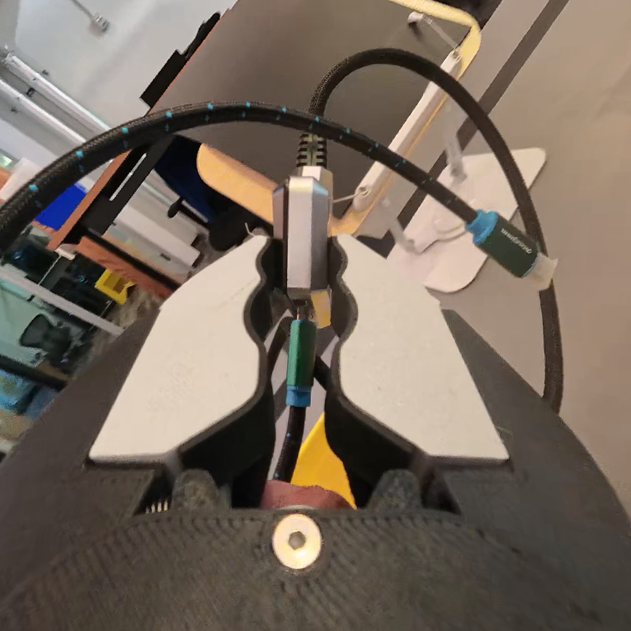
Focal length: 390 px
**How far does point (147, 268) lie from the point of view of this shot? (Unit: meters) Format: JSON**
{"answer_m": 1.931}

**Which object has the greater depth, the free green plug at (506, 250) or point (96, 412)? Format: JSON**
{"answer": "free green plug at (506, 250)"}

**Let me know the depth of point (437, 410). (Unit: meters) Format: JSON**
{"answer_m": 0.073}

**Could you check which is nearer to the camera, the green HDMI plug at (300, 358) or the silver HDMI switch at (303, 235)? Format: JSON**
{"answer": "silver HDMI switch"}

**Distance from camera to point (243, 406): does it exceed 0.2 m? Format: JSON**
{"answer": false}

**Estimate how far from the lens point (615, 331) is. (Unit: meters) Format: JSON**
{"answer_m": 0.347}

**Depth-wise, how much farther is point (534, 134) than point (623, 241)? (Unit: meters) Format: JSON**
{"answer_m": 0.147}

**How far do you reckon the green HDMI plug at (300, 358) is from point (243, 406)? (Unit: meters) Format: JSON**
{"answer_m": 0.078}

